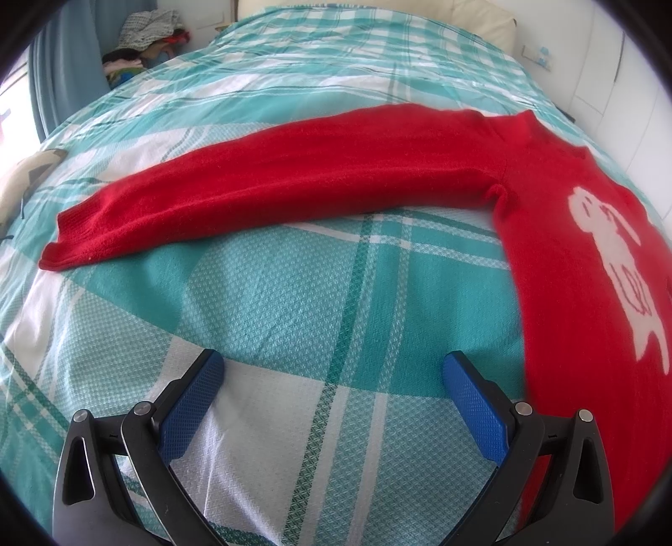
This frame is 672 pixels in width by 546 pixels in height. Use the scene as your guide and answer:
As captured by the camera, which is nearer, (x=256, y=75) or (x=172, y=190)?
(x=172, y=190)

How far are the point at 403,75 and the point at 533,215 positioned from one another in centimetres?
33.2

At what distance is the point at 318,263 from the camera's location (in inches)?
4.57

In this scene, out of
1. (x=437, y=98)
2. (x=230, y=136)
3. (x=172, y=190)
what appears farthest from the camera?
(x=437, y=98)

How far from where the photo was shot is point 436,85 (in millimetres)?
286

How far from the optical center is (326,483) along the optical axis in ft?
0.217

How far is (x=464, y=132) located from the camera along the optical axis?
18.5 cm

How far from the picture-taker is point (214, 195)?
0.442 ft

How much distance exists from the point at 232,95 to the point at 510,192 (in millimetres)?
298

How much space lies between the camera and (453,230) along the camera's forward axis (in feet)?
0.434

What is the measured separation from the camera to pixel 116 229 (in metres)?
0.114

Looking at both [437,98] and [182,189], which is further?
[437,98]

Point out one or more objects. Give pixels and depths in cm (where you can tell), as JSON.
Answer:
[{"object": "teal plaid bed", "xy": [294, 303], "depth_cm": 10.4}, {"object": "red sweater", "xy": [567, 252]}]

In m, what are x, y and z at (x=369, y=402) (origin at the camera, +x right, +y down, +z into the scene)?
(0.013, 0.043, 0.084)

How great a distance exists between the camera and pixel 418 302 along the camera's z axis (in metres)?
0.108

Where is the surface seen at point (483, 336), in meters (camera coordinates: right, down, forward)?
(0.065, 0.025, 0.098)

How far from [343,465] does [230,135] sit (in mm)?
224

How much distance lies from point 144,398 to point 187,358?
28 mm
